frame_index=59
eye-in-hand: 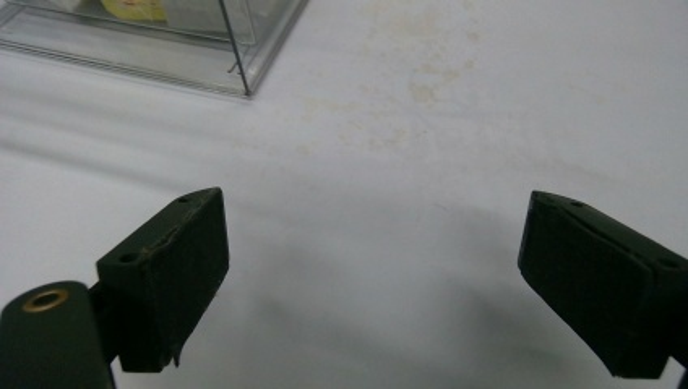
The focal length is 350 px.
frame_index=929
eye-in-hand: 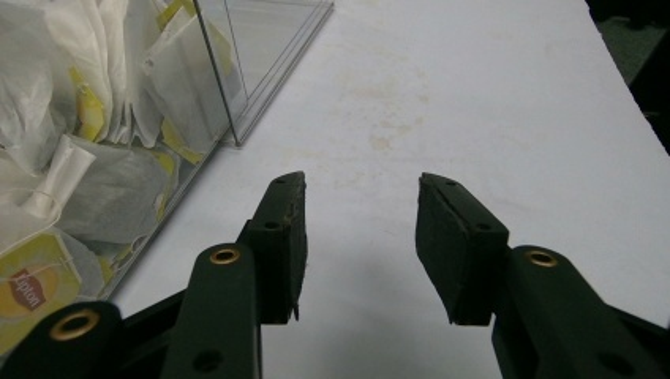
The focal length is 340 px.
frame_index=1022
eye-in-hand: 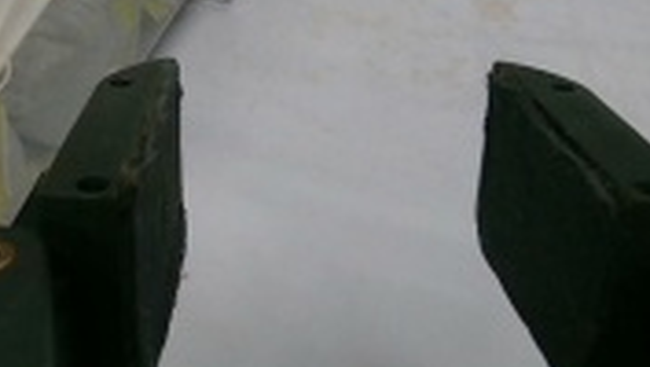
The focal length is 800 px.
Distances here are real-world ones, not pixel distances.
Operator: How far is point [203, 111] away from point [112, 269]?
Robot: 12.9 cm
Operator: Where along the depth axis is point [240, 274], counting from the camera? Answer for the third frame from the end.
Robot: 11.5 cm
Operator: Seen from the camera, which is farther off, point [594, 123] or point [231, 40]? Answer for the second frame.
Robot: Point [594, 123]
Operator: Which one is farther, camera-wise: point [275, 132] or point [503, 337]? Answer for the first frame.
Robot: Point [275, 132]
